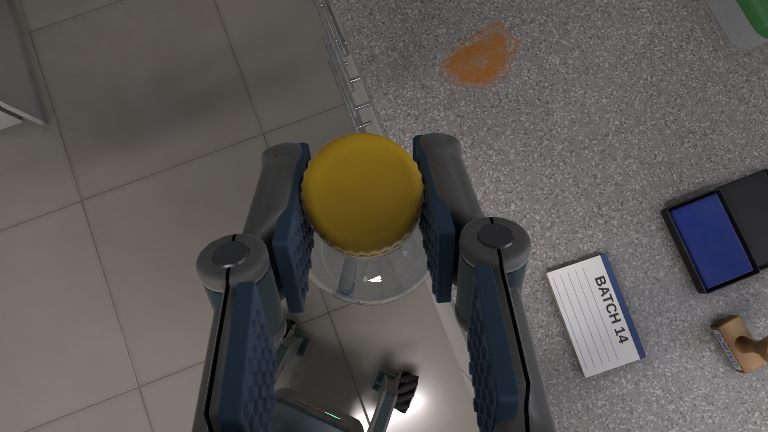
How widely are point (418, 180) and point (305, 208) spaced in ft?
0.094

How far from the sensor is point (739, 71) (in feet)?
2.041

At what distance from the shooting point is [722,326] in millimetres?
560

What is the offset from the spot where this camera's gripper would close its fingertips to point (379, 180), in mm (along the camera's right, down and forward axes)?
(4, -5, -16)

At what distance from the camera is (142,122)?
1554mm

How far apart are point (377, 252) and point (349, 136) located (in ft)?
0.099

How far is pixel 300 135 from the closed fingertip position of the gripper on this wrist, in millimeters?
1460

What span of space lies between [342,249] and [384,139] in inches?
1.16

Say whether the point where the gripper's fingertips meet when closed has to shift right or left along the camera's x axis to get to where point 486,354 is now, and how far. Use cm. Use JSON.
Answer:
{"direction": "right", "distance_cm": 2.3}

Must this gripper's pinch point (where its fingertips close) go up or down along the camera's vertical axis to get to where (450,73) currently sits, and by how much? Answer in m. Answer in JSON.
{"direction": "up", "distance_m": 0.178}

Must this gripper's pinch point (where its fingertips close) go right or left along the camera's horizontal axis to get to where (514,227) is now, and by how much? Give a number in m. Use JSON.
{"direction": "right", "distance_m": 0.034}

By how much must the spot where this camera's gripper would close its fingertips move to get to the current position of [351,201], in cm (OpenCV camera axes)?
(-0.3, 0.0, -1.7)

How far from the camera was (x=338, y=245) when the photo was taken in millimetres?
119

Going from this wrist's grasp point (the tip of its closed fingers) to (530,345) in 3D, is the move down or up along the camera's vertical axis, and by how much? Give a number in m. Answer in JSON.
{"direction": "down", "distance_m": 0.028}

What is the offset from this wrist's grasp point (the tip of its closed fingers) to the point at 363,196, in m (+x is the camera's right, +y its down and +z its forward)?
(0.000, -0.001, -0.017)

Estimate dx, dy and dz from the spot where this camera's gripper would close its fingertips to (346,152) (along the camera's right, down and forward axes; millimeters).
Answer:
(-4, -12, -15)

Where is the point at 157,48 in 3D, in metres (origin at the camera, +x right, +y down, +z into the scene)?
(-0.742, -0.549, 1.588)

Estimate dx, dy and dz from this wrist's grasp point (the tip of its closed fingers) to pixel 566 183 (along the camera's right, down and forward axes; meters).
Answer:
(0.232, -0.036, 0.466)

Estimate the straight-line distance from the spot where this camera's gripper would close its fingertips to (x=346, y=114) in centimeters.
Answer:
146.4

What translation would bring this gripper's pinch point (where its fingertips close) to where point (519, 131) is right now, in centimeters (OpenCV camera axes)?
(17.6, -10.2, 47.5)
